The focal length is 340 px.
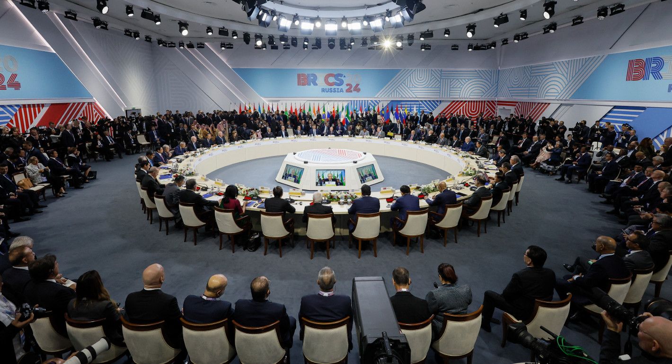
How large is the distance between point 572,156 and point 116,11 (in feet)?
58.6

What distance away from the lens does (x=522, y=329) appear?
8.43 ft

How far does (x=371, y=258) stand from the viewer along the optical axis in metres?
5.96

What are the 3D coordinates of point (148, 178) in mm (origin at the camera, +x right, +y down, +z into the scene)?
(-3926, -74, 7098)

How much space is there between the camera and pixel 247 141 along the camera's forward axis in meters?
14.1

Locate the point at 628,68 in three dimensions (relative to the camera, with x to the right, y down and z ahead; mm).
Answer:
(10685, -4138, 12352)

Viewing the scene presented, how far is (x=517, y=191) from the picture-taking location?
8.59m

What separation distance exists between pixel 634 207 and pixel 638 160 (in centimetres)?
260

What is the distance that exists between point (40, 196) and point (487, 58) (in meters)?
22.7

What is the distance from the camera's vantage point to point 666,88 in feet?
36.1

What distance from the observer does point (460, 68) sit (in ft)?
70.0

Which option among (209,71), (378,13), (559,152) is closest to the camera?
(559,152)

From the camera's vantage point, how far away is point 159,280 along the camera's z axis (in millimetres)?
3184

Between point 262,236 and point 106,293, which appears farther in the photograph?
point 262,236

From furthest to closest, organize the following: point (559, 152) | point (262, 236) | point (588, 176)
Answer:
point (559, 152) > point (588, 176) > point (262, 236)

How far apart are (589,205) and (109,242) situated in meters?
11.1

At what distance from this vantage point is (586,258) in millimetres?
4746

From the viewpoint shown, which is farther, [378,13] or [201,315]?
[378,13]

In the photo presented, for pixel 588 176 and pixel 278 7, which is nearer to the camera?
pixel 588 176

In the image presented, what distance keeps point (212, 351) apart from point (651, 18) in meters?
16.1

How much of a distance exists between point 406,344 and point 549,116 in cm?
1808

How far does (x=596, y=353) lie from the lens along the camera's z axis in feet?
12.5

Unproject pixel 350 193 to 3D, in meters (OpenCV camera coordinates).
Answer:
(0.30, 0.24, 7.07)
